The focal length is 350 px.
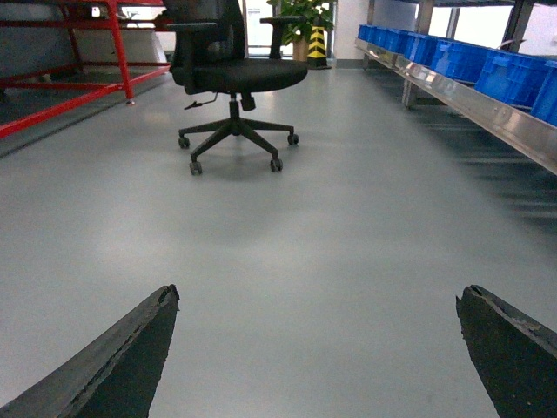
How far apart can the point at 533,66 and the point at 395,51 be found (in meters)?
1.562

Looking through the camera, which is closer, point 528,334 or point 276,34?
point 528,334

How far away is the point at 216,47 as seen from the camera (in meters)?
1.665

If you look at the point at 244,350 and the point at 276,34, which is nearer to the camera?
the point at 244,350

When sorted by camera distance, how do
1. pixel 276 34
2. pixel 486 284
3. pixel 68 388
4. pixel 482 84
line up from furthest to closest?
pixel 276 34 > pixel 482 84 > pixel 486 284 > pixel 68 388

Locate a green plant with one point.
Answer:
(320,16)

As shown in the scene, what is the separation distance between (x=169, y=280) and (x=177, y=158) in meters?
0.950

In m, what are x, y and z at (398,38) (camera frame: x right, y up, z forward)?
(0.813, 1.274, 2.483)

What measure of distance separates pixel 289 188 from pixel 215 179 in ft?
1.096

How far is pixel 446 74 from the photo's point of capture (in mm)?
1651

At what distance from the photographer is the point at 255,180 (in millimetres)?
1530

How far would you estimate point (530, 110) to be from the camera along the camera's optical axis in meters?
1.160

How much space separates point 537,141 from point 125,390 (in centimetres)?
121.6

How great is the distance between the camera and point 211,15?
1.593 meters

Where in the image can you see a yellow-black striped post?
[318, 40]

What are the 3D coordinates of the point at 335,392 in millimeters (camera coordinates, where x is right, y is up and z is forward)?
(101, -352, 693)

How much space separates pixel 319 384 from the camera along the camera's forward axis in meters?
0.708

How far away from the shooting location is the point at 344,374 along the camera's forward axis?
0.727 meters

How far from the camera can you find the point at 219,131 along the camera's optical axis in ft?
5.530
